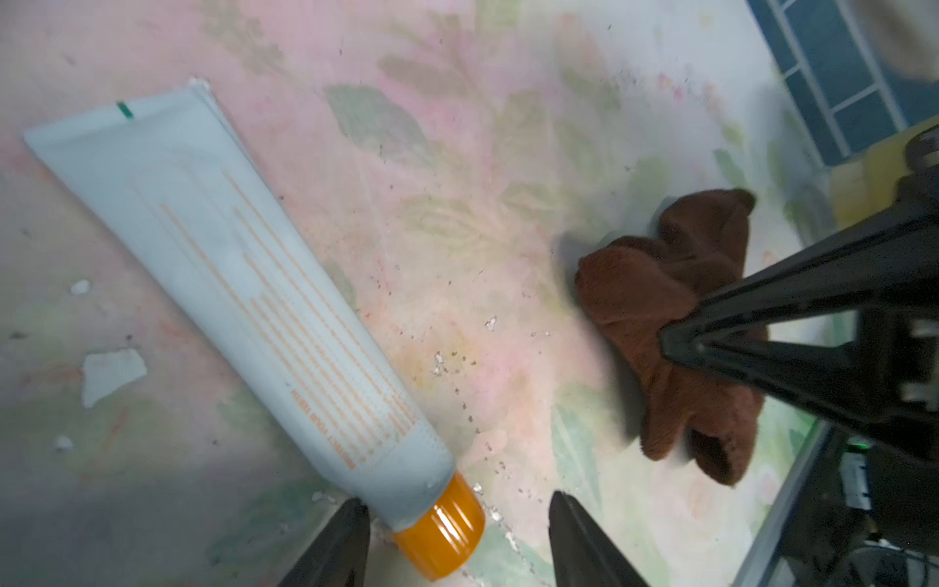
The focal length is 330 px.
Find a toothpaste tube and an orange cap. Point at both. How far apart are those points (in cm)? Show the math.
Toothpaste tube: at (244, 305), depth ≈ 9.8 cm
Orange cap: at (441, 528), depth ≈ 10.2 cm
Offset in the image plane ≈ 8.7 cm
Depth offset = 10.2 - 9.8 = 0.4 cm
Straight-line distance = √(offset in the image plane² + depth offset²) = √(8.7² + 0.4²) = 8.7 cm
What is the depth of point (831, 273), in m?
0.102
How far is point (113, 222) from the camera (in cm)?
9.5
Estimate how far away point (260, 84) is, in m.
0.126
